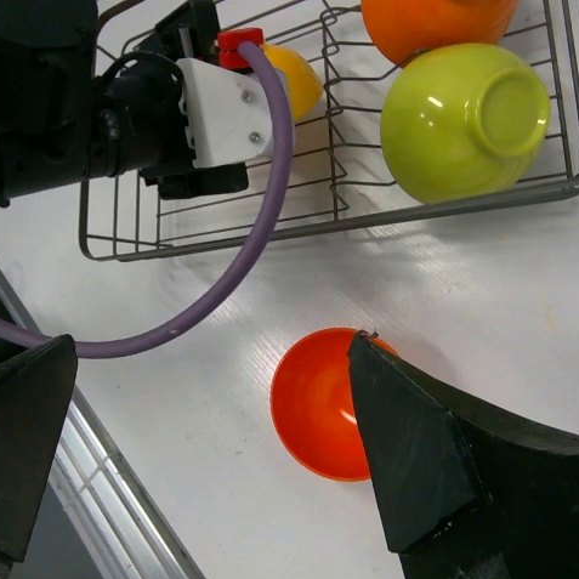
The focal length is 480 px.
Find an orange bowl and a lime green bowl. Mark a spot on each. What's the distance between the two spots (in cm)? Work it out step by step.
Orange bowl: pixel (436, 17), depth ≈ 32.7 cm
Lime green bowl: pixel (461, 121), depth ≈ 29.0 cm
Difference in the image plane ≈ 8.6 cm
Depth difference = 32.7 - 29.0 = 3.7 cm
Distance = √(difference in the image plane² + depth difference²) = √(8.6² + 3.7²) = 9.4 cm
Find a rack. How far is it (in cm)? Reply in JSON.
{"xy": [314, 225], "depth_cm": 42.0}
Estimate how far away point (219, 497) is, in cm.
45.5
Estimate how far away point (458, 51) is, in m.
0.301
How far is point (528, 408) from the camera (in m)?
0.346
